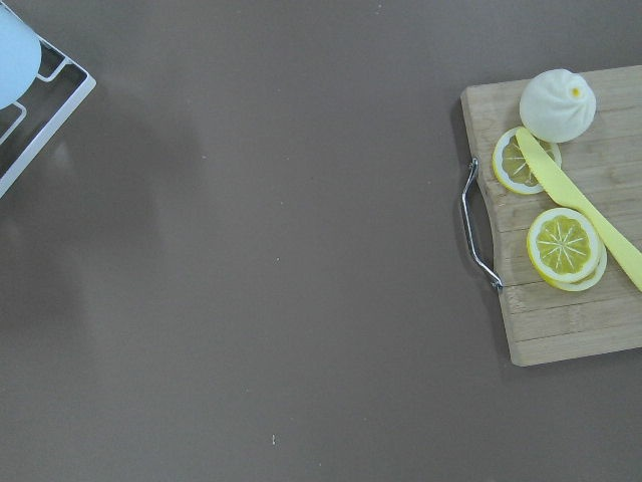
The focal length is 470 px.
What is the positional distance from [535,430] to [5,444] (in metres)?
0.415

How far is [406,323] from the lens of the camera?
1.250 feet

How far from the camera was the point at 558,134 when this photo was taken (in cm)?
37.5

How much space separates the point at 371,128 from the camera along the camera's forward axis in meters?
0.405

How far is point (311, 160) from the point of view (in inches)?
15.73

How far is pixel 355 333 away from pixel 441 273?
3.43 inches

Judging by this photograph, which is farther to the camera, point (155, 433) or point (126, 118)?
point (126, 118)

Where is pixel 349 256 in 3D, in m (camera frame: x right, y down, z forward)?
(0.023, 0.011, 0.388)

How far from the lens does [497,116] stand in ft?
1.297

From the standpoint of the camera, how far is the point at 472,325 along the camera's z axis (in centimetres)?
38.1

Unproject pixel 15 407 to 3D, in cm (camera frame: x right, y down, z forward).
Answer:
(-23.8, 12.7, 36.1)

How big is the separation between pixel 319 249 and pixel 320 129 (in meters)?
0.105

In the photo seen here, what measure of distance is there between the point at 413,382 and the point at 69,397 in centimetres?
27.1

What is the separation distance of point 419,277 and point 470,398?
10.4 centimetres

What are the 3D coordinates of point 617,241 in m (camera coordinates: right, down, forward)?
(0.238, -0.002, 0.374)

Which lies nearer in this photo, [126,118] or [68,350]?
[68,350]

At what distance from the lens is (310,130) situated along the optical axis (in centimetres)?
40.3

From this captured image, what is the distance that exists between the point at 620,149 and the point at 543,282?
14.1 cm

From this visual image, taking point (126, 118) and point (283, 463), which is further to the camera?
point (126, 118)

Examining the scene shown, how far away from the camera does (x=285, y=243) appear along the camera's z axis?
0.388 metres

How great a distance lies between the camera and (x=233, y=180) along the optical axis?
0.395 meters
